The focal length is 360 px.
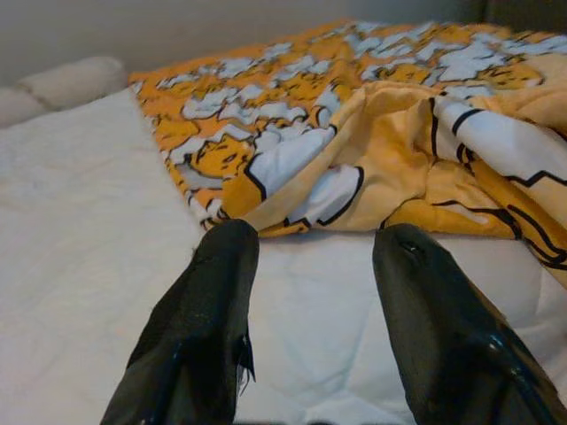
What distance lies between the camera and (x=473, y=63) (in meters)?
0.736

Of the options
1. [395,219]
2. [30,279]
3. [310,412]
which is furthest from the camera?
[30,279]

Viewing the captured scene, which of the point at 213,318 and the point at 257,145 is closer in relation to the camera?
the point at 213,318

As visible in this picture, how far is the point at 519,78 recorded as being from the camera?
0.647 m

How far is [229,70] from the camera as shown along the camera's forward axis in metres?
1.044

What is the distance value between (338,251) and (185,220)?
215mm

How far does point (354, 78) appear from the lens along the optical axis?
778 millimetres

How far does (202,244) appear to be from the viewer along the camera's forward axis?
0.087 metres

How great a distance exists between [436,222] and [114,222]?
42.0cm

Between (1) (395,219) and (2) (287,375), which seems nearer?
(2) (287,375)

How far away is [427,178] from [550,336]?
0.631 feet

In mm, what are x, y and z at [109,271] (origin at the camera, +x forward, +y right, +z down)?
(424, -209, 69)

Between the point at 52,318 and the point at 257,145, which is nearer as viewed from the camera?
the point at 52,318

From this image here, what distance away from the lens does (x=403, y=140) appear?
0.440 meters

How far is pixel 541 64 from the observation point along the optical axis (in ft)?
2.238

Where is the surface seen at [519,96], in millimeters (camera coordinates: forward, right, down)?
(395, 257, -128)

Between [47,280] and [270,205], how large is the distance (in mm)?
290

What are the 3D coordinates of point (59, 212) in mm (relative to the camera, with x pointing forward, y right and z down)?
(563, -356, -1)

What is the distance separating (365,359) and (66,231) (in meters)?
0.443

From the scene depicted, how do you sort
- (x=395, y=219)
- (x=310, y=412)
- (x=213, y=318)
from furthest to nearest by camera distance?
(x=395, y=219), (x=310, y=412), (x=213, y=318)

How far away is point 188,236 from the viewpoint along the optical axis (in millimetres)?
449

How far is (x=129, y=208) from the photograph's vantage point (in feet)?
1.747

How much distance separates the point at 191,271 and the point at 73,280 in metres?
0.422
